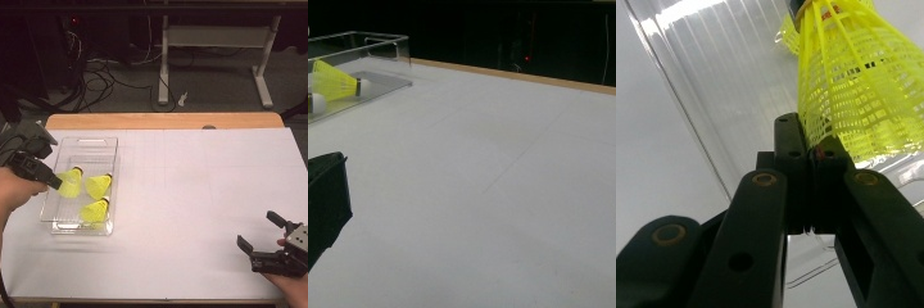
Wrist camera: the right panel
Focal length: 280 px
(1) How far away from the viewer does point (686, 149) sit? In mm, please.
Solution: 209
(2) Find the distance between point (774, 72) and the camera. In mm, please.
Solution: 209
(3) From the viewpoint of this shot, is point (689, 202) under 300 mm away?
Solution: yes
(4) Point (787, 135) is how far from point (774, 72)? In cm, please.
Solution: 12.0
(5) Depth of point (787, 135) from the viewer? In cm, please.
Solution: 10.2
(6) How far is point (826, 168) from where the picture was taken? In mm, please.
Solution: 85
